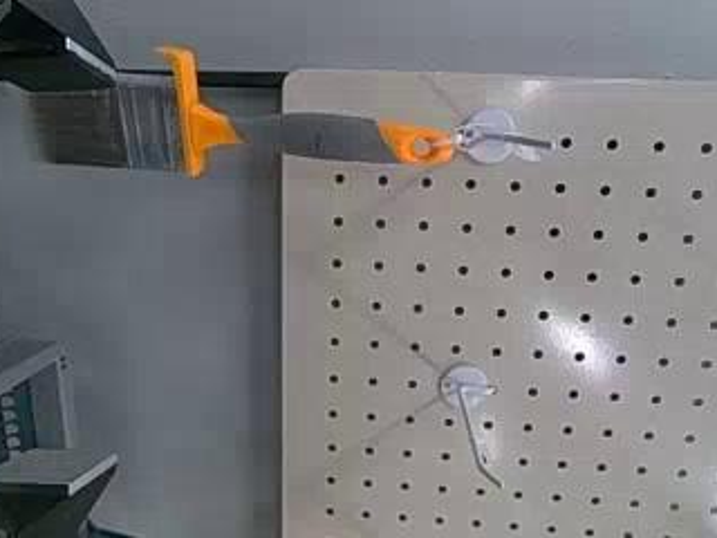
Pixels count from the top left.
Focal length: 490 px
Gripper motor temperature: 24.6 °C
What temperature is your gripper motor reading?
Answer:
24.6 °C
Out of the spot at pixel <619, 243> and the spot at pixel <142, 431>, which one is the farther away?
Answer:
spot at pixel <142, 431>
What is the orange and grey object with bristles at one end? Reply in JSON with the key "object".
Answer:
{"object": "brush"}
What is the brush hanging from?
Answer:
The brush is hanging from the upper hook on the board.
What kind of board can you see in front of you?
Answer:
It is a pale pegboard with rows of small dark holes.
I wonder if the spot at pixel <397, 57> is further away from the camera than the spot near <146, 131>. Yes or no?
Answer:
Yes.
